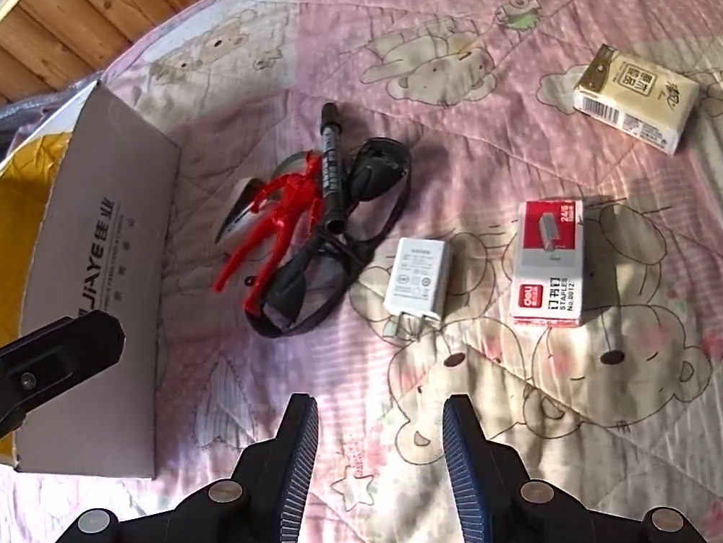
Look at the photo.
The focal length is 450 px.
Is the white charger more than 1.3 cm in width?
yep

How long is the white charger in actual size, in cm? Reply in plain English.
It's 4.5 cm long.

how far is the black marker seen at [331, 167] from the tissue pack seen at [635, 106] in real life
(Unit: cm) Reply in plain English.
Approximately 19.8 cm.

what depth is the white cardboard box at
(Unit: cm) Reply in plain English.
About 27.6 cm.

